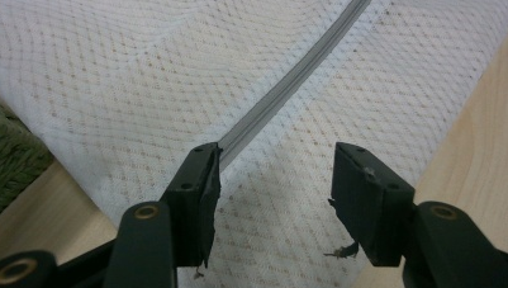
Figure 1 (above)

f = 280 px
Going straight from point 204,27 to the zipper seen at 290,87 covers 0.068 metres.
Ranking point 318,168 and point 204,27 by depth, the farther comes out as point 204,27.
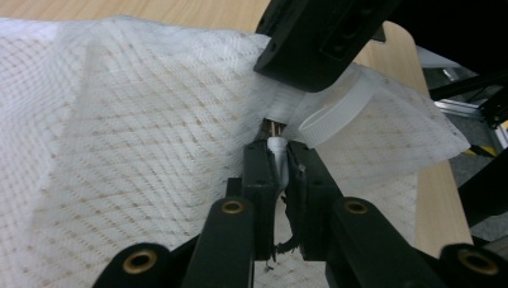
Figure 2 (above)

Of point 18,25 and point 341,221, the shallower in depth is point 341,221.
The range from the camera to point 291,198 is 0.087 metres.
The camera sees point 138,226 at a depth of 0.133 metres.
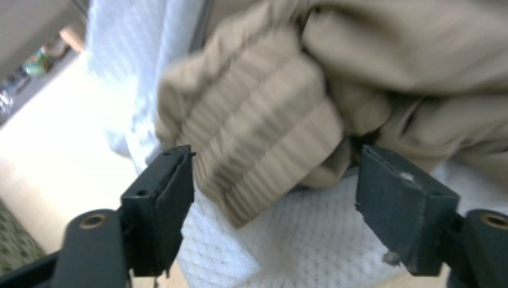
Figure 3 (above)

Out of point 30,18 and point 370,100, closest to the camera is point 370,100.
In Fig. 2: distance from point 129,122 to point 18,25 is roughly 0.163 metres
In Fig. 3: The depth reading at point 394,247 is 0.078 metres.
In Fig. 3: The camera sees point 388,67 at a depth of 0.108 metres.
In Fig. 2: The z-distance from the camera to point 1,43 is 0.194 metres.
